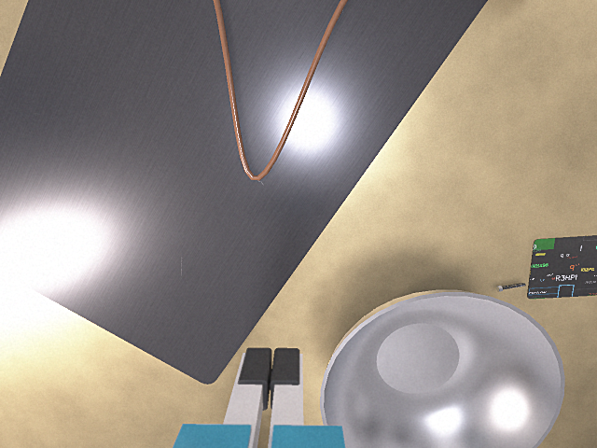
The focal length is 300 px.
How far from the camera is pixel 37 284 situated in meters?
0.263

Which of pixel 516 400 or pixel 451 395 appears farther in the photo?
pixel 451 395

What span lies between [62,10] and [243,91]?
0.136 m

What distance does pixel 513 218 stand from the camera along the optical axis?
0.241 meters

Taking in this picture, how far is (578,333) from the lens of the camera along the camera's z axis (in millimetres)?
265

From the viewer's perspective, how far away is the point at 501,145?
0.227 metres

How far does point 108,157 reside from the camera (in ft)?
0.770

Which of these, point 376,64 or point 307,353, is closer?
point 376,64

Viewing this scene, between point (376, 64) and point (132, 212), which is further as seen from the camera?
point (132, 212)

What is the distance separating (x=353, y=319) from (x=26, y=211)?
0.953ft

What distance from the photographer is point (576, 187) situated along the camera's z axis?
9.19 inches

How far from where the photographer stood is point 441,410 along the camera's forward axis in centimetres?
27.7

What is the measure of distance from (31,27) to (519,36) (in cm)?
34.5

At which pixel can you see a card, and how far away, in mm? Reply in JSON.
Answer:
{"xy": [563, 267], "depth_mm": 249}

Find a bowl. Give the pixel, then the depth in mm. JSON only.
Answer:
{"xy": [444, 375], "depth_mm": 274}

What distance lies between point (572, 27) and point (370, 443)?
356 millimetres

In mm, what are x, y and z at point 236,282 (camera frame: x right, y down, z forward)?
(-54, 50, 258)

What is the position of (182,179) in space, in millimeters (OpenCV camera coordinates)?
(-92, -35, 238)

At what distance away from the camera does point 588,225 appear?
241 millimetres

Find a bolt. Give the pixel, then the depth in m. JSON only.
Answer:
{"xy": [509, 287], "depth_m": 0.251}
